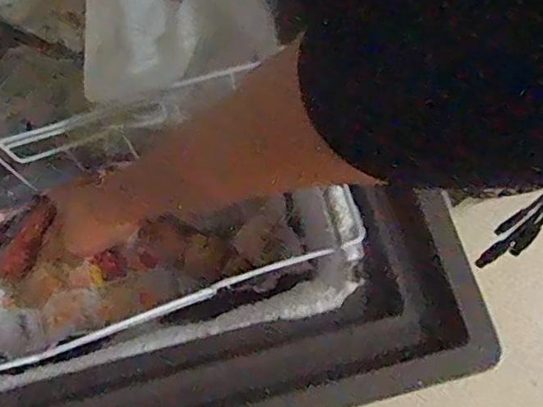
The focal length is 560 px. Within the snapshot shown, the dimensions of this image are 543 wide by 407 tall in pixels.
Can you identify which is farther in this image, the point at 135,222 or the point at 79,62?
the point at 79,62

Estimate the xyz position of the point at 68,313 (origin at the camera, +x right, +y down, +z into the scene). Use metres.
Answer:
(-0.231, 0.124, 0.623)

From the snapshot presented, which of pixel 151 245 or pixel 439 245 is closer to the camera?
pixel 439 245

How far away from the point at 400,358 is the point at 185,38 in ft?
1.249

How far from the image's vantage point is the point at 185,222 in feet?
2.002

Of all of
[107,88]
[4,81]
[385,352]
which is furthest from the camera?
[4,81]

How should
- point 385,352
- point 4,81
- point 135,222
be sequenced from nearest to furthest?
1. point 385,352
2. point 135,222
3. point 4,81

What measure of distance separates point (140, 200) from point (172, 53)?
0.525 feet

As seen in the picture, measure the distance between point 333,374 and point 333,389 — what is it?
11 mm

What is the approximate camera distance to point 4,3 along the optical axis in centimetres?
64.8

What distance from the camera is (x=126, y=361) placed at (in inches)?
17.14

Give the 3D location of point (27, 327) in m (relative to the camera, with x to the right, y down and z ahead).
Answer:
(-0.272, 0.137, 0.608)

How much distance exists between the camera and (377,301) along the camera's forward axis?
0.442 meters

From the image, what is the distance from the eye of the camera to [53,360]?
45.1 centimetres

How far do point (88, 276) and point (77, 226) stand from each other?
0.228 ft

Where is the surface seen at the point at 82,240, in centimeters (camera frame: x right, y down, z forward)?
(-20.4, 3.9, 58.8)

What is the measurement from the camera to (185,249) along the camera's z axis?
0.621m

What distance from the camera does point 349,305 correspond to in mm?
446

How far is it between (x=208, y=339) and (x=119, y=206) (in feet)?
0.690

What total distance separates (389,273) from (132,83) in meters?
0.309

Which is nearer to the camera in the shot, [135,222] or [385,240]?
[385,240]

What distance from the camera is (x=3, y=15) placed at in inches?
25.74

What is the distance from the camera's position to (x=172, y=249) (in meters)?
0.620
